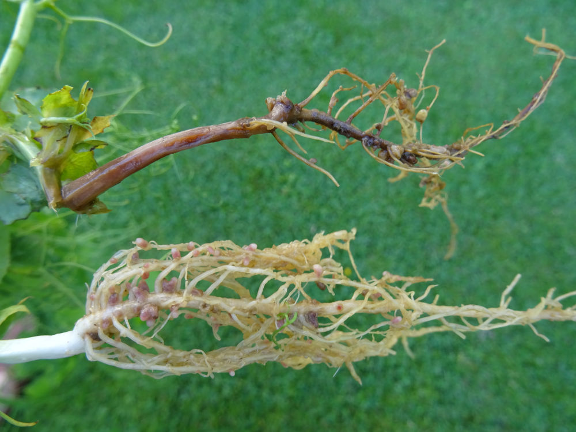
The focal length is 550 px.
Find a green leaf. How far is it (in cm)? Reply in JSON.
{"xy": [60, 103], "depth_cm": 12.5}
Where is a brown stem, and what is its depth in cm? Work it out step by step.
Pixel: (161, 148)
Endpoints: (57, 204), (292, 103)
Span in the image = sqrt((292 - 57)**2 + (204 - 103)**2) = 256 px
Physical span ~ 5.9 cm
Depth = focal length * physical span / span in the image = 550 * 5.9 / 256 = 12.7 cm
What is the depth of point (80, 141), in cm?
12.9
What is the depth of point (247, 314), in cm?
13.7
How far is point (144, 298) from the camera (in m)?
0.13
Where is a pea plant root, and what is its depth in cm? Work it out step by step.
Pixel: (337, 127)
Endpoints: (59, 192), (542, 99)
Span in the image = sqrt((542 - 59)**2 + (192 - 99)**2) = 492 px
Physical span ~ 12.7 cm
Depth = focal length * physical span / span in the image = 550 * 12.7 / 492 = 14.2 cm
